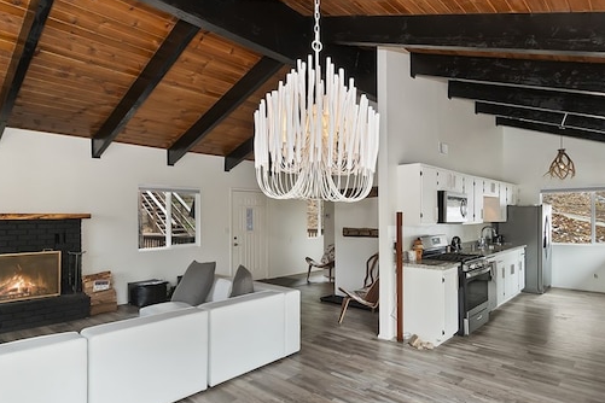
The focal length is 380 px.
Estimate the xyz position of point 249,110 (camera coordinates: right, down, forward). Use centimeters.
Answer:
(-82, -144, 616)

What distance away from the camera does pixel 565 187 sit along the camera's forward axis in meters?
6.93

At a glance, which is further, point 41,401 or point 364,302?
point 364,302

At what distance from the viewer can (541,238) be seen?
6.46m

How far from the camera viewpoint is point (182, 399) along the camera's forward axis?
3.09 metres

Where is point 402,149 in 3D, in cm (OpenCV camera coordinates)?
(128, -66, 478)

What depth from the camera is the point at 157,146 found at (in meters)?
6.72

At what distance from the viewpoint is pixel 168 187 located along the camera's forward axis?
687 cm

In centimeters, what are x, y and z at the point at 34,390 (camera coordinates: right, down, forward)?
(-162, 115, 241)

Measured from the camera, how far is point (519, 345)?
4.04m

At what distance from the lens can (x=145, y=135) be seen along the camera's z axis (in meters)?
6.24

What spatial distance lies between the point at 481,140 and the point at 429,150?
2.13 meters

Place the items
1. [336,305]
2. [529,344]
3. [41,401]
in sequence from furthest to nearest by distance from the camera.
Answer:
[336,305]
[529,344]
[41,401]

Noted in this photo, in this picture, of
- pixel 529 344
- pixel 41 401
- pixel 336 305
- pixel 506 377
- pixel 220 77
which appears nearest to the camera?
pixel 41 401

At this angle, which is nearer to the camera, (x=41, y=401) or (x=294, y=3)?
(x=41, y=401)

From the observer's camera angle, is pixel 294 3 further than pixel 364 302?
No

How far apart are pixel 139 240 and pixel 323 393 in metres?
4.57

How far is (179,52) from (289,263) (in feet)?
19.5

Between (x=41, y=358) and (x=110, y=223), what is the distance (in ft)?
13.3

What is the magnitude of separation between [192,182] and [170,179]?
16.6 inches

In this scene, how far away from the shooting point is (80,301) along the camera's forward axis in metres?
5.54

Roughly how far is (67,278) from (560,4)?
257 inches

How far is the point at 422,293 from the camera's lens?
4282mm
